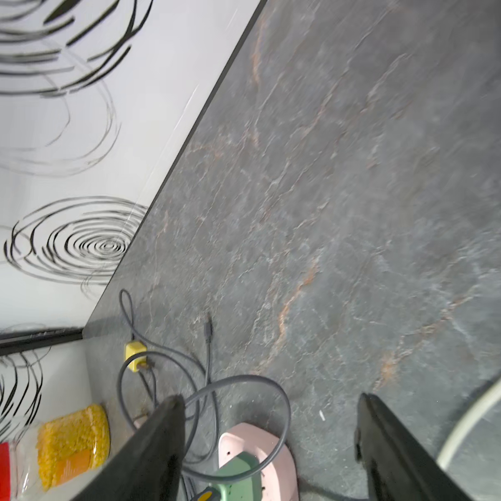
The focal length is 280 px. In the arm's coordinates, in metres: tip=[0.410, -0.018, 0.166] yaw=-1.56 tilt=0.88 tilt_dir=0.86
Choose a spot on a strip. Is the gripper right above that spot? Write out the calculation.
Strip: at (261, 442)
Going straight down, the gripper lands at: (414, 334)
Offset right in the image ~ -0.150 m
Offset up in the image ~ -0.124 m
Image right, in the arm's axes = (cos(yaw), sin(yaw)) = (cos(-1.56), sin(-1.56)) = (0.011, -1.000)
Image up, in the arm's axes = (-sin(yaw), cos(yaw)) = (1.000, 0.011)
Move = offset right * image right + offset up * image up = -0.150 * (0.011, -1.000) + (-0.124) * (1.000, 0.011) = (-0.126, 0.149) m
Target = tip + move = (0.410, -0.018) + (-0.126, 0.149) = (0.284, 0.131) m
Distance to move = sqrt((-0.126)**2 + 0.149**2) = 0.195 m
Lined up (within 0.02 m)? 0.195 >= 0.02, so no
